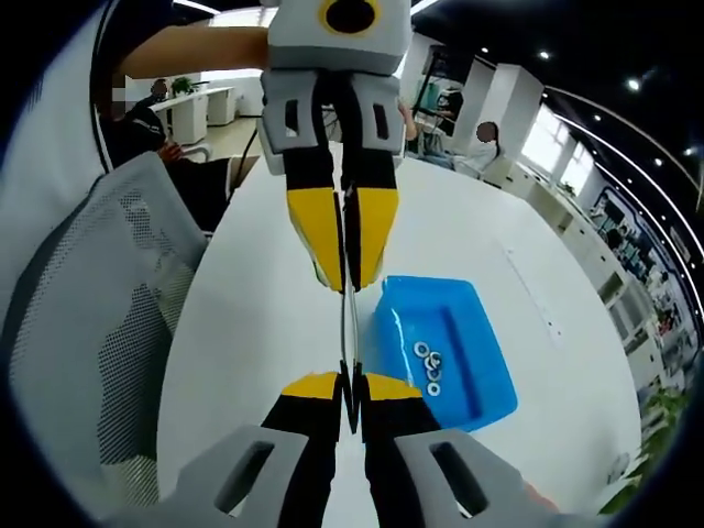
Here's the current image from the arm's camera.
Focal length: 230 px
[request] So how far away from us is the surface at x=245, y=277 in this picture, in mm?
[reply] 261 mm
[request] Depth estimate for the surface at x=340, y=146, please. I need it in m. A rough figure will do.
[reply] 0.68 m
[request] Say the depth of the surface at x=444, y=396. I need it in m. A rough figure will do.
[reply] 0.21 m
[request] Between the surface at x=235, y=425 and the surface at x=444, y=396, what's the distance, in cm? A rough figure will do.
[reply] 21 cm
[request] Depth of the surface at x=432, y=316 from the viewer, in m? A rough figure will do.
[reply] 0.28 m
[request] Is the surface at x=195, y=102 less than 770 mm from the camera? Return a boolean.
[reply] false
